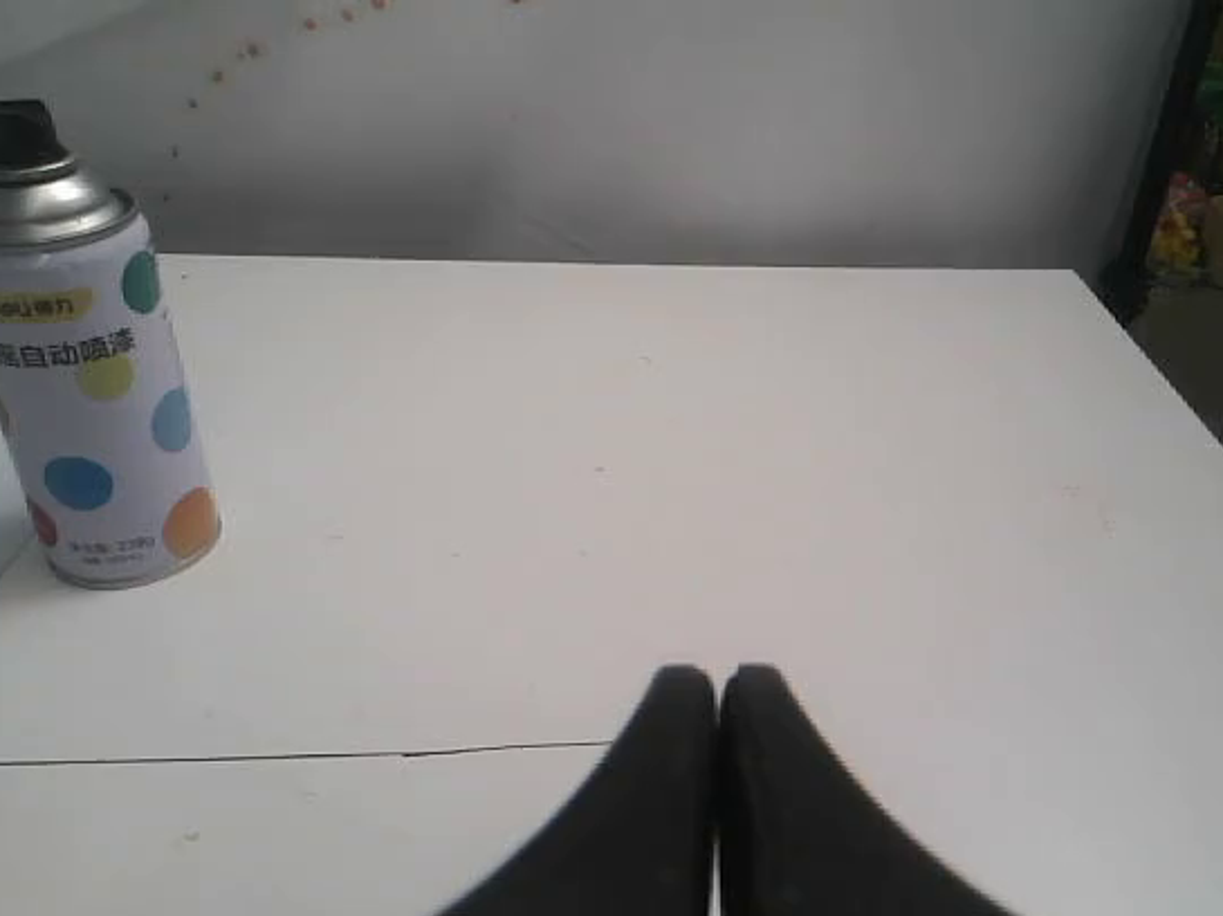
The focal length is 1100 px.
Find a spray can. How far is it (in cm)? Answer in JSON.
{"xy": [93, 382], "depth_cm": 36.2}
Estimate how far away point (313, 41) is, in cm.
67.8
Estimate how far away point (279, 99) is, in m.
0.696
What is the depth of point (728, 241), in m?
0.770
